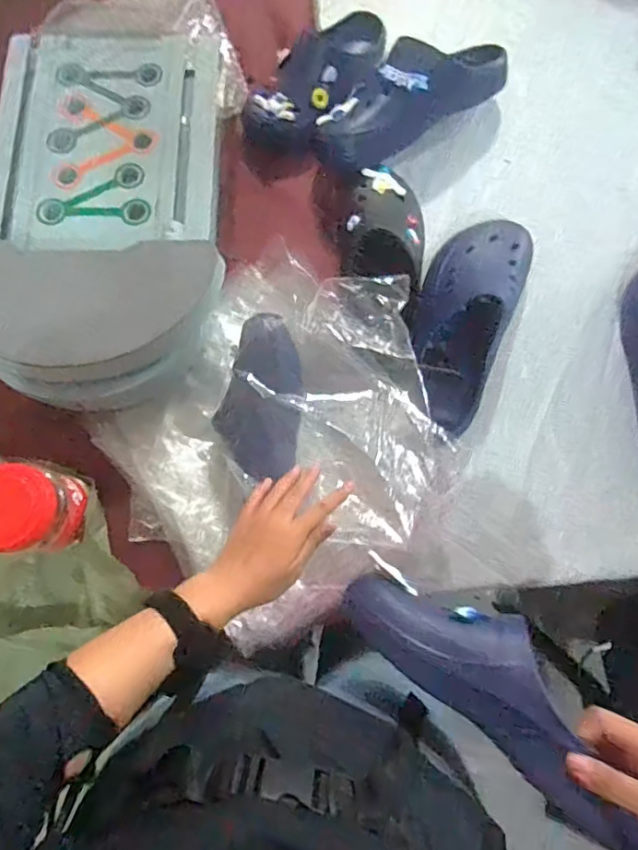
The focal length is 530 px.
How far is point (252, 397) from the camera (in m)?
0.586
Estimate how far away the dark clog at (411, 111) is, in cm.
71.5
